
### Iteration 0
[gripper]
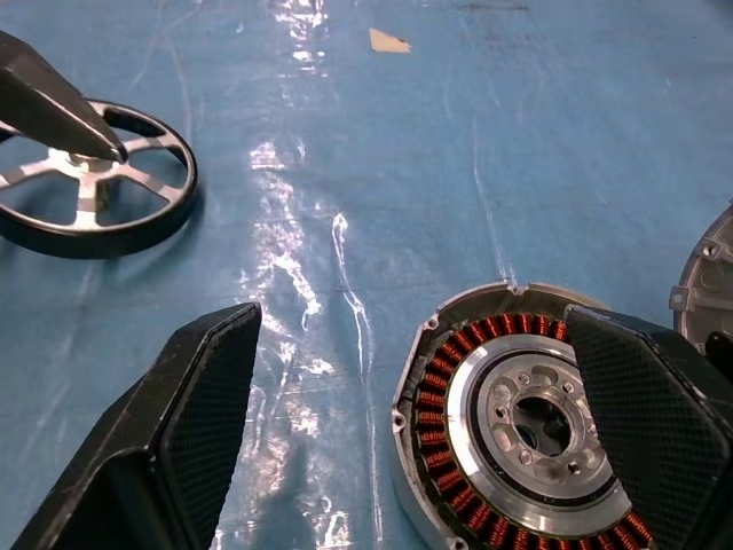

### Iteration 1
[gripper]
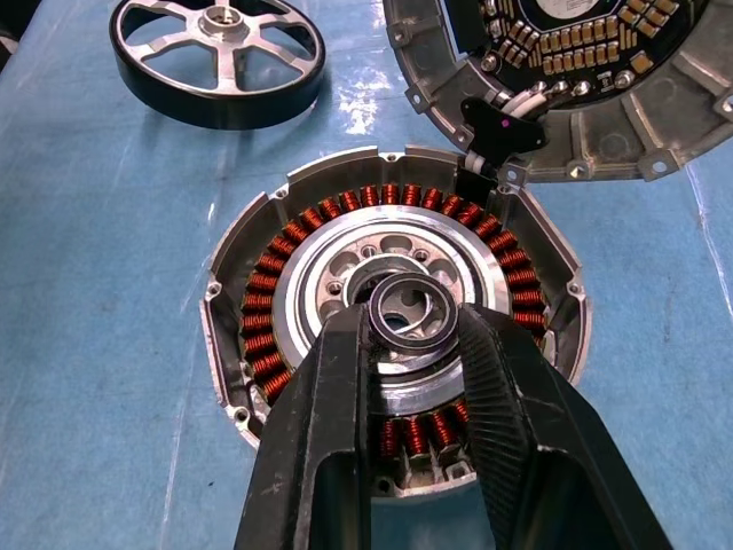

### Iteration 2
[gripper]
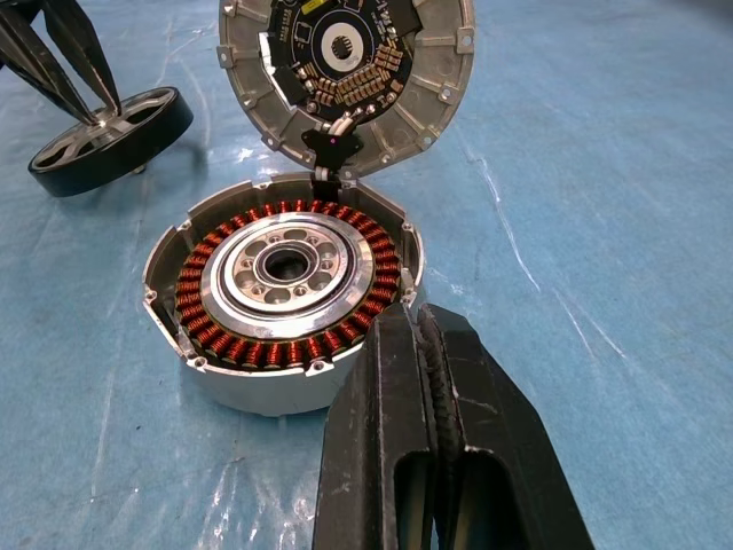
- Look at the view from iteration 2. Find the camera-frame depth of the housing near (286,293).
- Approximately 15.0 cm.
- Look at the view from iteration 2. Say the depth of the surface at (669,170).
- It's about 22.3 cm away.
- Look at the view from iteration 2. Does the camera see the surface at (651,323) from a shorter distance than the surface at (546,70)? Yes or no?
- yes
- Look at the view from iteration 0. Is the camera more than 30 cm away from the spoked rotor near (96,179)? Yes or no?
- no
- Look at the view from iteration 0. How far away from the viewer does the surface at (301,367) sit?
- The surface at (301,367) sits about 16.7 cm away.
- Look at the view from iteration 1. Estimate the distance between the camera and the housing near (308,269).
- Depth: 11.9 cm.
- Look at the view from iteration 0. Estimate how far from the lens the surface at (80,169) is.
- Somewhere near 18.1 cm.
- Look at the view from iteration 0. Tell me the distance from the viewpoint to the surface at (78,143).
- It's roughly 12.7 cm from the lens.
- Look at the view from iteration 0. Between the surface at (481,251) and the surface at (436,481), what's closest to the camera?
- It looks like the surface at (436,481) is nearer.
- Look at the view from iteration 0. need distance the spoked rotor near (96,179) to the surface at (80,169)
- approx 0.7 cm
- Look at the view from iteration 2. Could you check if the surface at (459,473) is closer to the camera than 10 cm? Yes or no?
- yes
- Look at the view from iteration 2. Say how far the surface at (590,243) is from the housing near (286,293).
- Just about 13.2 cm.
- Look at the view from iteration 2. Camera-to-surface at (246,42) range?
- Approximately 16.5 cm.
